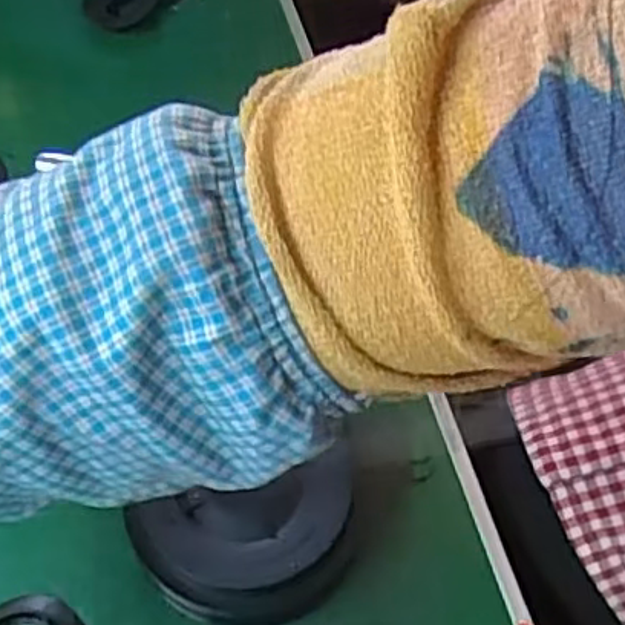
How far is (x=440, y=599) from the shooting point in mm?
456

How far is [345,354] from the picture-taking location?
0.250 meters

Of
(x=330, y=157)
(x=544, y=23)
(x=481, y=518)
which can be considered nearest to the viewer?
(x=544, y=23)

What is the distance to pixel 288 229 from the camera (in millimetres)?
240

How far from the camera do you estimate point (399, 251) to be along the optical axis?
0.753ft

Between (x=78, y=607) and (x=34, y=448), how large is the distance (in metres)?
0.225

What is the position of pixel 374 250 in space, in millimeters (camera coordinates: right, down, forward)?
(16, -16, 231)

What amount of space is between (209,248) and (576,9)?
0.357 ft

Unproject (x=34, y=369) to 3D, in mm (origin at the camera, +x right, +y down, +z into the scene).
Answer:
(-81, 16, 253)

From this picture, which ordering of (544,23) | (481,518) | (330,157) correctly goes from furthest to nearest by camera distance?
(481,518) → (330,157) → (544,23)

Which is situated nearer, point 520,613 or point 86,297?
point 86,297

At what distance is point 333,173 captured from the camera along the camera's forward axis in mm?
233

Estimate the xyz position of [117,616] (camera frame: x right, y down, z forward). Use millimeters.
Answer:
(-101, 155, 460)

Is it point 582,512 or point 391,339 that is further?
point 582,512

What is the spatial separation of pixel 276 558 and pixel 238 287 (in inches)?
8.66

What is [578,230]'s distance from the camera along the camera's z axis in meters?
0.216

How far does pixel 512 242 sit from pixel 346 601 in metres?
0.288

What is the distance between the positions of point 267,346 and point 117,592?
26.9 cm

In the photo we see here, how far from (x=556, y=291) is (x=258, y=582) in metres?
0.250

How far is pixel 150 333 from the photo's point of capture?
0.249 m

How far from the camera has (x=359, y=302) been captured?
9.41 inches

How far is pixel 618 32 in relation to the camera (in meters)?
0.199

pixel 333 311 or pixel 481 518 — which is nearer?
pixel 333 311
